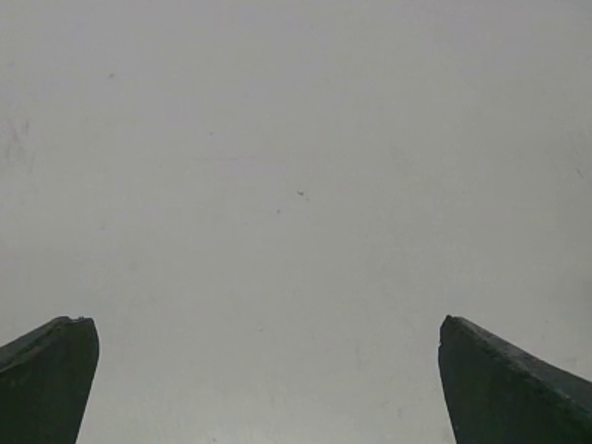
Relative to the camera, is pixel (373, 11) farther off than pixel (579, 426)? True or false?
True

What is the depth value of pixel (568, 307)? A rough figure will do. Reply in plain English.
54 centimeters or so.

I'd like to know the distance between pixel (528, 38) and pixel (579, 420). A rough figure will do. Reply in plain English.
~69 centimeters

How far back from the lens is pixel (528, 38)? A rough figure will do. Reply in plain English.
Maybe 69 centimeters.

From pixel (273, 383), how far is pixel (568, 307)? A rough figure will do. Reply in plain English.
Best guess: 29 centimeters.

